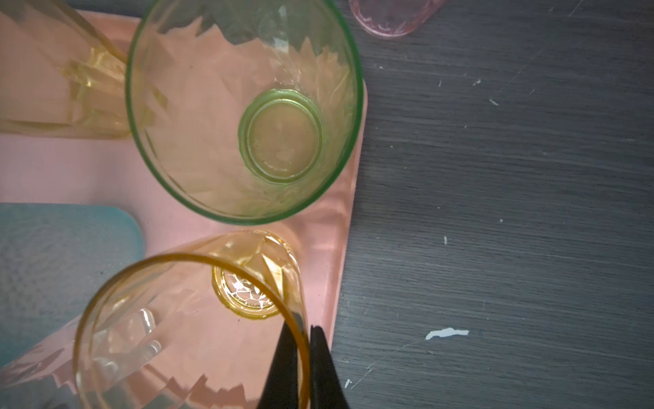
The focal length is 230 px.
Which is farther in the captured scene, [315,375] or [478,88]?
[478,88]

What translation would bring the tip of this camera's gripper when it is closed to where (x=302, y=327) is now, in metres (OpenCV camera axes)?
(-0.003, -0.007, -0.006)

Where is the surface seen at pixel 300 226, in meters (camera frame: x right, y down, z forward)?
(-0.009, 0.015, 0.177)

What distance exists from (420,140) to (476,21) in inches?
3.22

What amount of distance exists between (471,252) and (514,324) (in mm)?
66

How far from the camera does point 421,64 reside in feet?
0.533

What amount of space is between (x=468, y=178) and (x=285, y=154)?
13.8 cm

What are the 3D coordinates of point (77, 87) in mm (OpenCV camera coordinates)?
(-119, -57, 115)

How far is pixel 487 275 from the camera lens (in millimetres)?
178

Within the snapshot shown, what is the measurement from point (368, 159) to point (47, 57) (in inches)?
6.92

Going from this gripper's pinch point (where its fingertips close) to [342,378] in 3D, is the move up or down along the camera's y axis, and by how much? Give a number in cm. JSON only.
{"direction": "down", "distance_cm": 8.6}

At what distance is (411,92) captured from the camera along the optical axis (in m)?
0.165

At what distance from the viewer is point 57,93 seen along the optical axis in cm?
10.8

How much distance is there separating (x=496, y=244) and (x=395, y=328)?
0.099 m

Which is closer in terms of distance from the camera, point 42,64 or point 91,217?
point 42,64

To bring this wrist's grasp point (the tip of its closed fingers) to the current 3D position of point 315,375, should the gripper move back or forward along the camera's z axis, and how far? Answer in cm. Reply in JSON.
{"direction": "back", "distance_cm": 2.6}

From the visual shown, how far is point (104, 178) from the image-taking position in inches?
7.04

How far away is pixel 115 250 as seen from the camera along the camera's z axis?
154 mm

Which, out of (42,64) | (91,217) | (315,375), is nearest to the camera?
(315,375)

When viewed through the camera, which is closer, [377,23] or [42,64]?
[42,64]

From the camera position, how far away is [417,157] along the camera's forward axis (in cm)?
17.0

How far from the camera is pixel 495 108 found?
0.537 ft

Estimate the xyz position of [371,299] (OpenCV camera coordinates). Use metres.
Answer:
(0.048, 0.070, 0.184)

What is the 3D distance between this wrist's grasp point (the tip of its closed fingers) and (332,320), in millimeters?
91

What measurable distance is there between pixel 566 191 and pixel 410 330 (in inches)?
5.96

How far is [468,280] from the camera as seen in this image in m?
0.179

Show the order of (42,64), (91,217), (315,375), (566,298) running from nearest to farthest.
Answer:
(315,375), (42,64), (91,217), (566,298)
